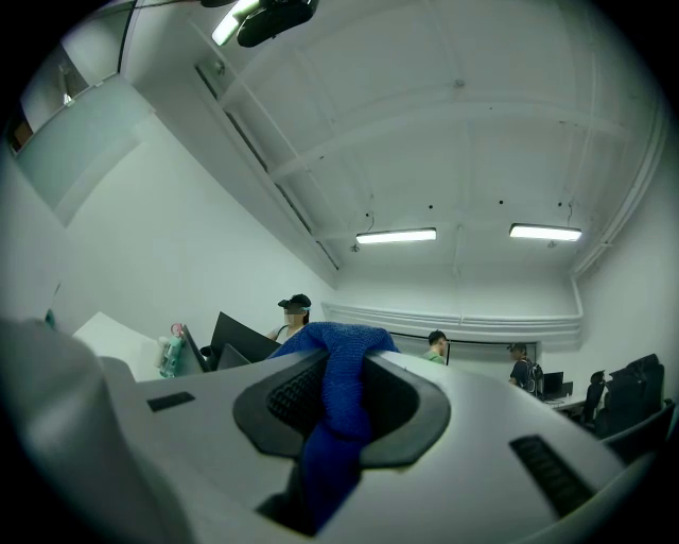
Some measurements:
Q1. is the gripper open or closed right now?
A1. I can't tell for sure, since no distinct jaws can be made out in this view.

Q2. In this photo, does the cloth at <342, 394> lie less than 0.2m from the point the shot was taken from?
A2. Yes

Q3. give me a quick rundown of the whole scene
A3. A fisheye view looks across a white room with pipes along the far wall and bright strip lights on the ceiling. A blue cloth-like item is draped over a white and black piece of equipment up close. A few people are in the background, with dark chairs and a monitor off to the right.

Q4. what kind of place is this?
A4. An indoor office or lab room

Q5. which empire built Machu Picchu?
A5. The Inca Empire

